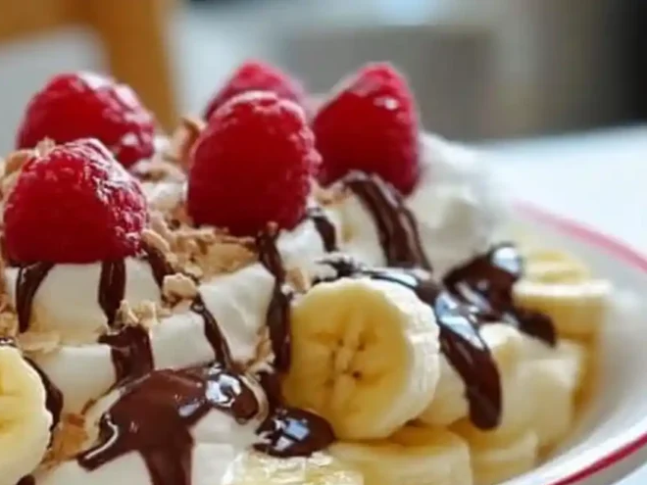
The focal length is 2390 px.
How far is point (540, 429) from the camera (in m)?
0.459
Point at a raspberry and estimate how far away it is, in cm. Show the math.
Pixel: (253, 166)
Edge pixels: (221, 225), (286, 100)
Span in pixels = sqrt((286 - 221)^2 + (225 - 100)^2) = 141 px
Physical span ≈ 2.7 cm
Distance = focal length * physical span / span in pixels = 2390 * 2.7 / 141 = 45.8 cm
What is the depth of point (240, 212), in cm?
45.9
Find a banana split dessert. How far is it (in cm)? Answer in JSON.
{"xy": [151, 328], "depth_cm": 43.3}
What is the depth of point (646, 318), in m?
0.485
